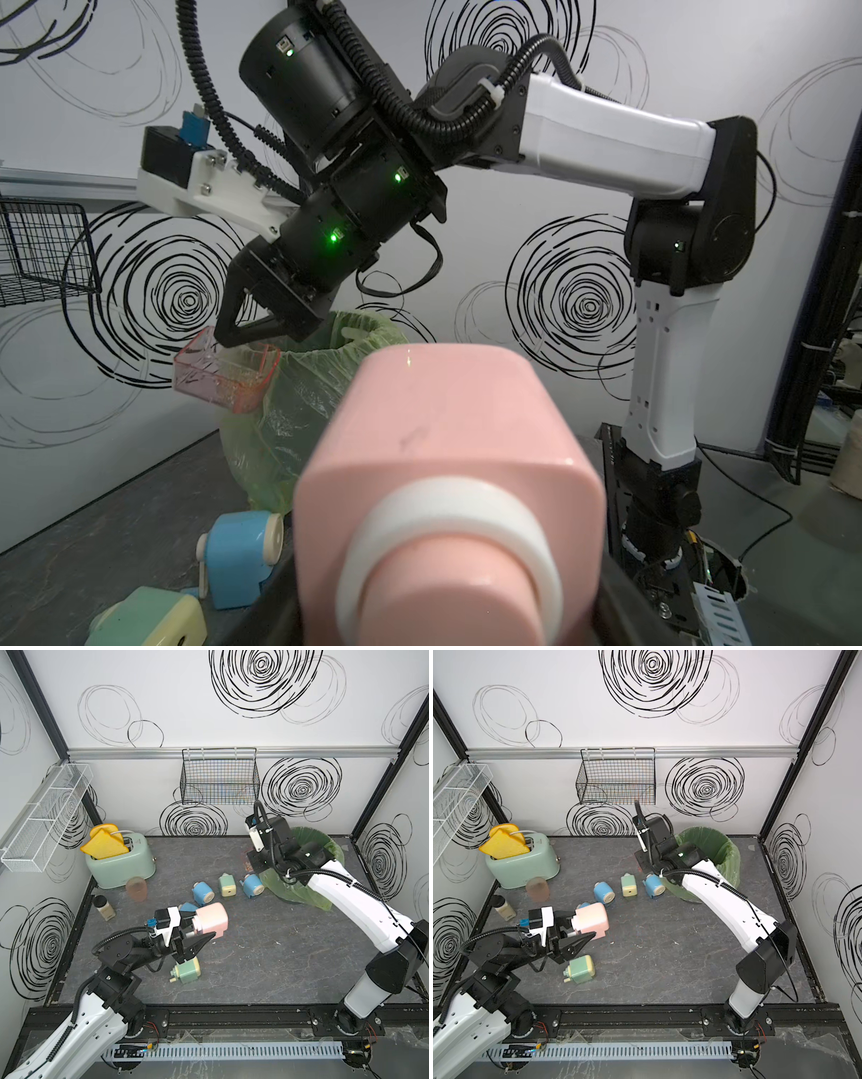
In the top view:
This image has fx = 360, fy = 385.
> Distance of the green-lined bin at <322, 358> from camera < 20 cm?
no
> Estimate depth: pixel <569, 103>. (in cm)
25.1 cm
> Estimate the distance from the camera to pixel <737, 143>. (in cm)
28.8 cm
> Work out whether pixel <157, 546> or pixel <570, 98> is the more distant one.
pixel <157, 546>
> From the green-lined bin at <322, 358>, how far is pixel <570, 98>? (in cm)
33.3 cm
